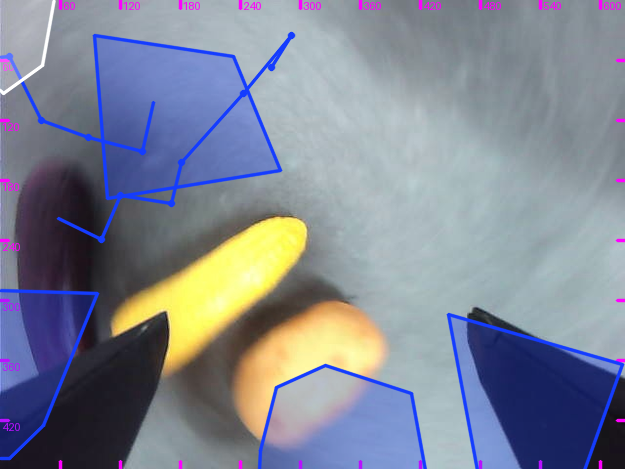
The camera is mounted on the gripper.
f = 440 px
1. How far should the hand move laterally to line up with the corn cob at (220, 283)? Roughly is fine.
Left 0.06 meters
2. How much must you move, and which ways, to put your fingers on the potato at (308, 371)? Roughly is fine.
Left 0.01 meters; down 0.08 meters; forward 0.08 meters
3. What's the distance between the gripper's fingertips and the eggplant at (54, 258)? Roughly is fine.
0.21 meters
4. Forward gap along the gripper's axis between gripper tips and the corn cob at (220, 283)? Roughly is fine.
0.13 meters
